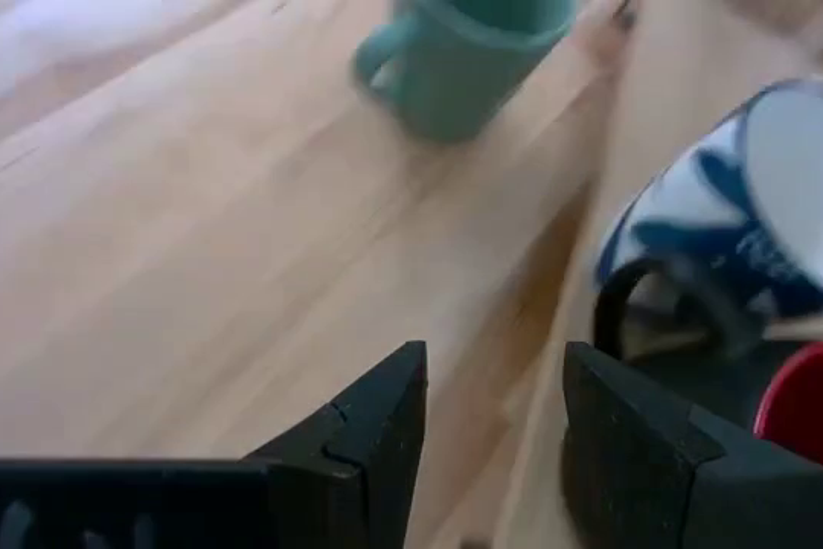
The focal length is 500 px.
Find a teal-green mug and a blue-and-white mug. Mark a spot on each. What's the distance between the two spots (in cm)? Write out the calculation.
Teal-green mug: pixel (462, 48), depth ≈ 22.1 cm
Blue-and-white mug: pixel (787, 200), depth ≈ 16.7 cm
Offset across the image ≈ 13.4 cm
Depth offset = 22.1 - 16.7 = 5.4 cm
Straight-line distance = √(offset across the image² + depth offset²) = √(13.4² + 5.4²) = 14.4 cm
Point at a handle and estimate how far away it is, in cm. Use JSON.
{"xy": [736, 325], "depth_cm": 17.8}
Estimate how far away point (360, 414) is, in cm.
7.0
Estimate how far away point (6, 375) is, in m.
0.208
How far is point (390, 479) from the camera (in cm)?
6.9
